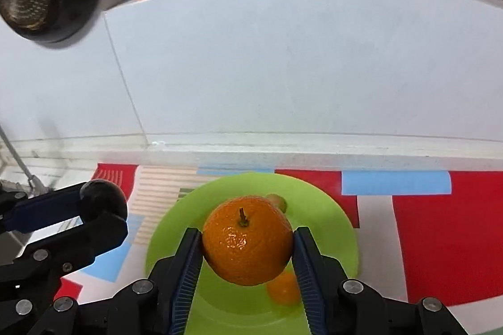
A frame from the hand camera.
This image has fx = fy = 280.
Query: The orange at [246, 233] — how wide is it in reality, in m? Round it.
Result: 0.04
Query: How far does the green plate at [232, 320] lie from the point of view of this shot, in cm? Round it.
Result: 22
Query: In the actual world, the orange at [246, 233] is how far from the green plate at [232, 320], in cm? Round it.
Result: 17
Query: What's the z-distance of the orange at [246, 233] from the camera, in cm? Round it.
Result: 10
